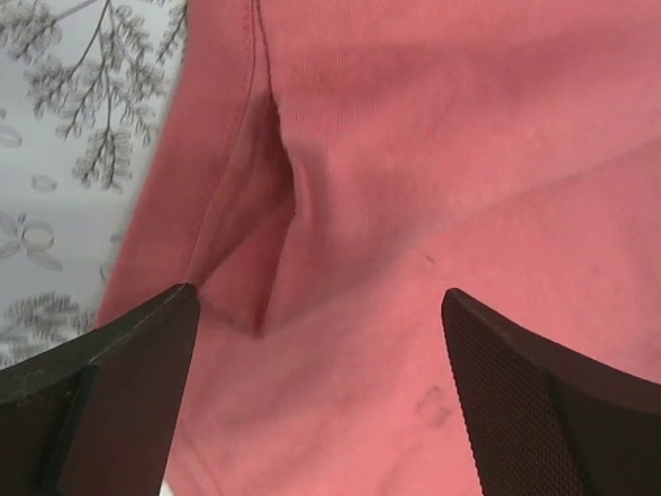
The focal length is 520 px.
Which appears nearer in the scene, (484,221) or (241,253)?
(241,253)

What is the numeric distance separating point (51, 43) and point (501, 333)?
0.132 m

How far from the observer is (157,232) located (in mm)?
153

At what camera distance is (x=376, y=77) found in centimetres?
14.9

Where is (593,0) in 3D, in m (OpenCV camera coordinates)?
(0.085, -0.080, 0.164)

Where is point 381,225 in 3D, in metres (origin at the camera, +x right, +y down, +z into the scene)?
(0.014, -0.006, 0.146)

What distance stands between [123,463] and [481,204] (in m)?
0.113

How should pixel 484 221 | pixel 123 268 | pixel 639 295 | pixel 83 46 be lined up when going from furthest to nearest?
pixel 639 295 > pixel 484 221 > pixel 123 268 > pixel 83 46

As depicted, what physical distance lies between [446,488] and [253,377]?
4.47 inches

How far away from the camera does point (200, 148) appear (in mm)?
149

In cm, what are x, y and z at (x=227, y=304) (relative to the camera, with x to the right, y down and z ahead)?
(-3.3, 1.8, 16.5)

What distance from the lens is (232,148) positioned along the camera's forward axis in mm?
150

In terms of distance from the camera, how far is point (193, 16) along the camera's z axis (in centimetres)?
13.7

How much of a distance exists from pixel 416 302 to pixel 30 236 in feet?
0.422

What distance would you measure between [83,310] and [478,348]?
0.118 meters

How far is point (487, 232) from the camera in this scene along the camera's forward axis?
0.623 ft

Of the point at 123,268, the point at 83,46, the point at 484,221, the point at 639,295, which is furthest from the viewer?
the point at 639,295

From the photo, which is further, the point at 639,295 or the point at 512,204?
the point at 639,295

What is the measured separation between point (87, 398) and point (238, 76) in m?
0.097

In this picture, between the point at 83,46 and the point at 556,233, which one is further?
the point at 556,233

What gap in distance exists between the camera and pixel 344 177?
14.1 centimetres

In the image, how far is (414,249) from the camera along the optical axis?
18.0cm

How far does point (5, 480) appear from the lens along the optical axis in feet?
0.202
